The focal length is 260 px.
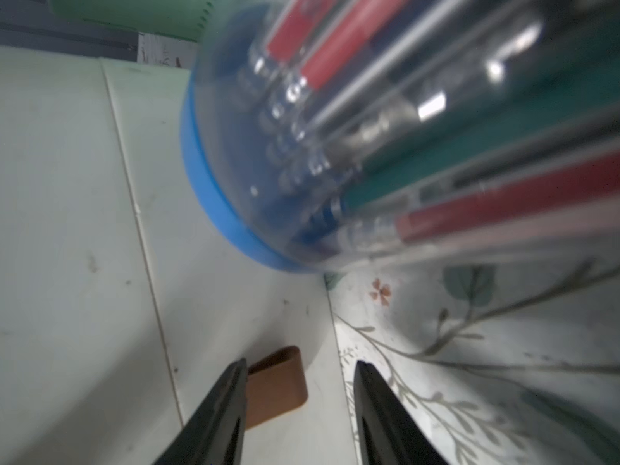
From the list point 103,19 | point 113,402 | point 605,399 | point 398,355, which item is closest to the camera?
point 605,399

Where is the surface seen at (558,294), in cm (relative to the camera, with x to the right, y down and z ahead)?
(6.0, 1.4, 6.5)

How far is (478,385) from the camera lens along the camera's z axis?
0.085 metres

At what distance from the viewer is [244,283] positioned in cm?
11.1

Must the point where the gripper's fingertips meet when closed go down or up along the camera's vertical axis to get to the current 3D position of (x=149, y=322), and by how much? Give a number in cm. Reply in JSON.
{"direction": "up", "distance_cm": 2.0}

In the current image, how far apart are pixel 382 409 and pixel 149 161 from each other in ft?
0.347

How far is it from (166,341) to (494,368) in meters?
0.107

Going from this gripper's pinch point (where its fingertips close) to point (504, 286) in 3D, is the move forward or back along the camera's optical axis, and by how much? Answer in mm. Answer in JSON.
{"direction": "back", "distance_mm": 23}

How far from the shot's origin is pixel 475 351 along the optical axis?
83 millimetres

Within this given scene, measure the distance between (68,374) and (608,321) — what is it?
141 mm

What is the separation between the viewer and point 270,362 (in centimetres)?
11.2

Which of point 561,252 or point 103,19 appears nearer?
point 561,252

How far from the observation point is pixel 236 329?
10.7 centimetres

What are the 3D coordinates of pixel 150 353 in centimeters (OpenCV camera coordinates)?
(-5.6, 3.9, 8.9)

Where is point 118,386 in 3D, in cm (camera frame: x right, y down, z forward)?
(-6.3, 4.7, 8.4)

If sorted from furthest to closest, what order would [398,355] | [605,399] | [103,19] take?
[103,19]
[398,355]
[605,399]

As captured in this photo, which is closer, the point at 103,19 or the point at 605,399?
the point at 605,399

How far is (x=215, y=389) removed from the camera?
0.259 feet

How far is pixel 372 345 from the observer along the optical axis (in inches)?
4.66

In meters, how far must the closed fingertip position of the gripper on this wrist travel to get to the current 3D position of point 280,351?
0.024

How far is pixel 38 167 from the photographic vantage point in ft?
0.248

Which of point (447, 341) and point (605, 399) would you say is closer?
point (605, 399)

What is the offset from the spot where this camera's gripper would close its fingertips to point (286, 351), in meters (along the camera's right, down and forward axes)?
(-0.009, 0.000, 0.020)

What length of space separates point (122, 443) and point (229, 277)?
5.9 cm

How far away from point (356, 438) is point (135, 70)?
0.615 feet

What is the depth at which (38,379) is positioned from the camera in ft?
0.239

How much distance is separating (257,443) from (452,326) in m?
0.091
